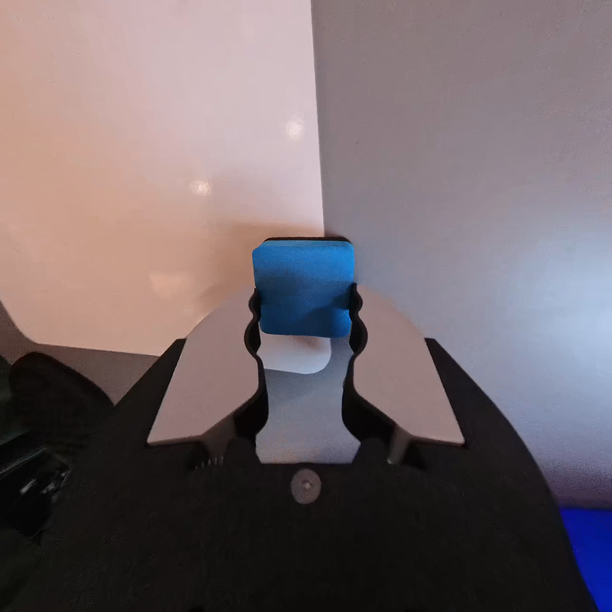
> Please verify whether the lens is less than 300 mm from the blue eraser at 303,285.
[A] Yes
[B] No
[A]
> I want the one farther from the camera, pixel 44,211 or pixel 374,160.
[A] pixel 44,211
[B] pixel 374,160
[A]
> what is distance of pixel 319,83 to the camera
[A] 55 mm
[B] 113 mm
[B]
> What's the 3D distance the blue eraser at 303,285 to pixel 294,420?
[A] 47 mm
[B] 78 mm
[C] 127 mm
[C]
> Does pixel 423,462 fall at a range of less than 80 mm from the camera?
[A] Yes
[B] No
[A]
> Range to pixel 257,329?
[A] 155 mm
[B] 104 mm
[B]
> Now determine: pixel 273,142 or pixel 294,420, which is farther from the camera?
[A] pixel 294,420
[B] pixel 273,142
[A]
